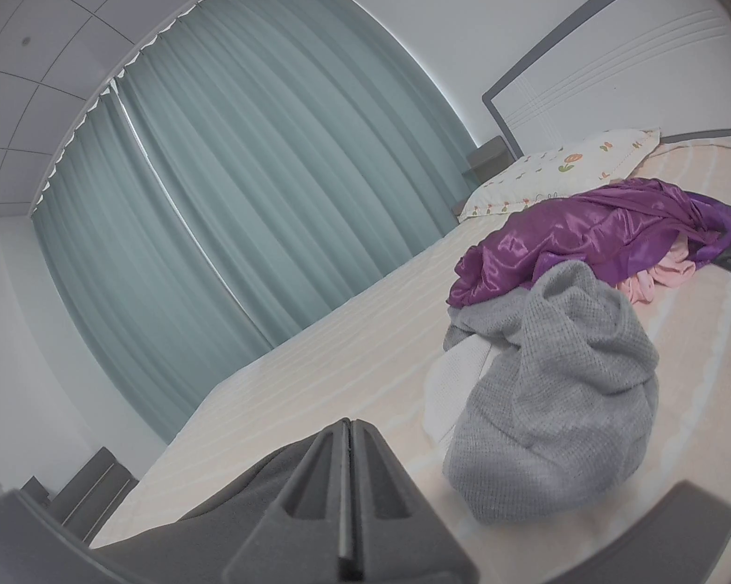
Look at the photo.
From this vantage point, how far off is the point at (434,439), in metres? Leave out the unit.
0.211
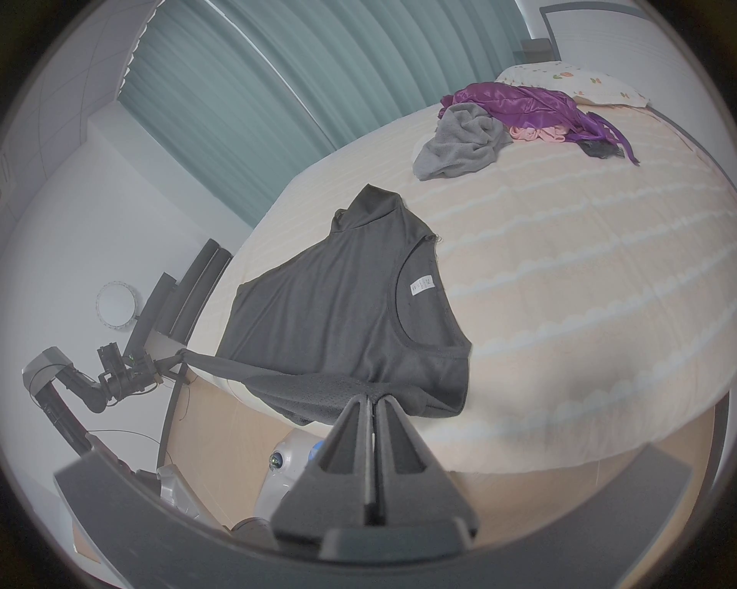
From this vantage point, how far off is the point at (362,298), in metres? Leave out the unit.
0.298
